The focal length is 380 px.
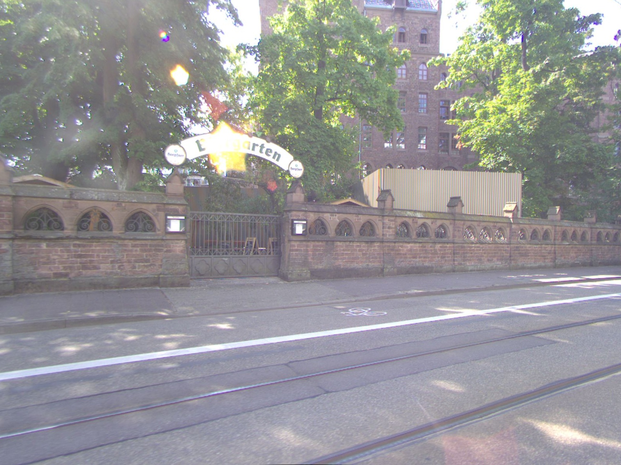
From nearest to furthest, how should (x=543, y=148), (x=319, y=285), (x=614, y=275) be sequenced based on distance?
(x=319, y=285) < (x=614, y=275) < (x=543, y=148)

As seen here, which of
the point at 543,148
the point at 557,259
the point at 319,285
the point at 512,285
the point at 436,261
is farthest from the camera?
the point at 543,148

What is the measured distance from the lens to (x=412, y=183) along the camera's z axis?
62.1ft

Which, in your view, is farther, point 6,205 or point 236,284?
point 236,284

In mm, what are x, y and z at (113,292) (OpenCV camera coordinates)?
(-4261, 1250, 8258)

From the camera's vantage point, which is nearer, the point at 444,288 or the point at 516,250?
the point at 444,288

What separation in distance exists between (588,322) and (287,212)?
751cm

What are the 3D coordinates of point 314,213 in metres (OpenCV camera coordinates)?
(0.12, -0.56, 11.80)

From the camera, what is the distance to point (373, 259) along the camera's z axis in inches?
511

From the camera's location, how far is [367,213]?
41.8ft

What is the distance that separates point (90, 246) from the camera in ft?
28.7

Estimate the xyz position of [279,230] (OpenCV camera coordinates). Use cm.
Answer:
(-92, -6, 1143)

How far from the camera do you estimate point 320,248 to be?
11.9 meters

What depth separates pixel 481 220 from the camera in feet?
51.8

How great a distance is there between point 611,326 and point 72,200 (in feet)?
35.8

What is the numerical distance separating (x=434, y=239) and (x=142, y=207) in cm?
1019

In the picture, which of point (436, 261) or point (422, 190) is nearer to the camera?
point (436, 261)

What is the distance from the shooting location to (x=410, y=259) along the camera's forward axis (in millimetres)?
13844

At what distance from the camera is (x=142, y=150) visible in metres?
11.3

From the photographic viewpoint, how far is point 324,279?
36.9 ft

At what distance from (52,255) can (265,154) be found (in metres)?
5.77

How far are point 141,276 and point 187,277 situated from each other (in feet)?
3.78

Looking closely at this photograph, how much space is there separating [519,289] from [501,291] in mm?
853
